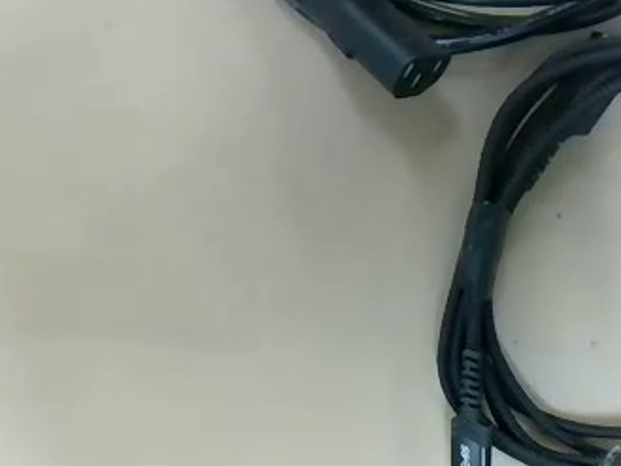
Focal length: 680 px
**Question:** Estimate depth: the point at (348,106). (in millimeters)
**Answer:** 220 millimeters

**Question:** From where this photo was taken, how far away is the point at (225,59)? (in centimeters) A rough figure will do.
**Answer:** 22 centimeters

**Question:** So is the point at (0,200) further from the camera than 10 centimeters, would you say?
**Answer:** Yep

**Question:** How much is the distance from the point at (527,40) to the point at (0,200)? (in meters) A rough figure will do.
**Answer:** 0.20 meters

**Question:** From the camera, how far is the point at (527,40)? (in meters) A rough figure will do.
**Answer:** 0.21 meters

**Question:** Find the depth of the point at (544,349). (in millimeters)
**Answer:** 219 millimeters

